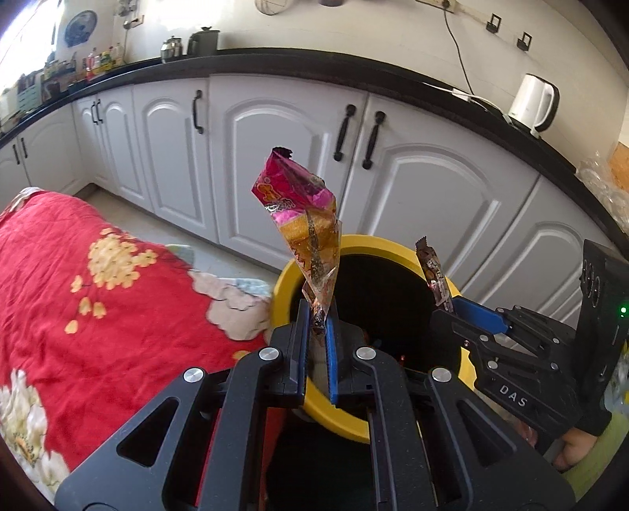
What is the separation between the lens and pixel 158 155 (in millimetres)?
674

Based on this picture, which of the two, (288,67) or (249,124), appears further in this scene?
(249,124)

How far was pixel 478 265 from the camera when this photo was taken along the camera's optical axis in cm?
51.3

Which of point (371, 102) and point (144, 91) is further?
point (144, 91)

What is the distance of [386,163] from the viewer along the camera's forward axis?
17.99 inches

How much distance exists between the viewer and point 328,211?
95 mm

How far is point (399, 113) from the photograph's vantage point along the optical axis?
38.0 centimetres

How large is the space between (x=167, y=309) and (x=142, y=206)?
106.9 centimetres

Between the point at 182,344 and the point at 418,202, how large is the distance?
49.5 cm

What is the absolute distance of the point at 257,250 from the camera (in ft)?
2.59

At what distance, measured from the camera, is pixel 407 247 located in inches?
22.17

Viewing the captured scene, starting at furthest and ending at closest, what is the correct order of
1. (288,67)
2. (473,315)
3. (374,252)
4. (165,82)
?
(165,82)
(288,67)
(374,252)
(473,315)

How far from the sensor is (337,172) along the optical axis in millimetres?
513

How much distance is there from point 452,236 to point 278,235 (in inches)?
18.75

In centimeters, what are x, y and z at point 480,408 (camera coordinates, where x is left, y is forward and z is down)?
(-4.8, 4.6, 4.6)

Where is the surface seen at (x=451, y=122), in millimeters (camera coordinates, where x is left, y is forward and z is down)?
(-253, 349, -236)

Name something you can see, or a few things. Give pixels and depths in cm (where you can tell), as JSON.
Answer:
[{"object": "white kettle", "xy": [535, 102]}, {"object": "yellow bin", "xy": [283, 275], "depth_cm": 25.6}, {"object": "red flowered cloth", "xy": [98, 299]}]

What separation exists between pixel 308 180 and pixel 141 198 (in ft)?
3.76
